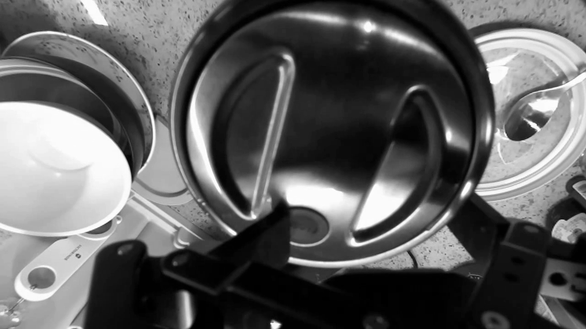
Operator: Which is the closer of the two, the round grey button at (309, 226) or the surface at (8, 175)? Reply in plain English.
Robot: The round grey button at (309, 226), by the look of it.
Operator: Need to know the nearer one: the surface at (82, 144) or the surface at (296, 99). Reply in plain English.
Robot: The surface at (296, 99).
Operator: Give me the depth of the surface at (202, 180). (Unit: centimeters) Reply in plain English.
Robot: About 14.6 cm.
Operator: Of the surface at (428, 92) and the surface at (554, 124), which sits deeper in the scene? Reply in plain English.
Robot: The surface at (554, 124) is more distant.
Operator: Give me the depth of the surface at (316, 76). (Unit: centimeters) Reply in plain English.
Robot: Looks like 12.3 cm.
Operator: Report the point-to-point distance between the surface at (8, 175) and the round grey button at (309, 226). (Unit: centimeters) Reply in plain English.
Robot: My estimate is 33.7 cm.
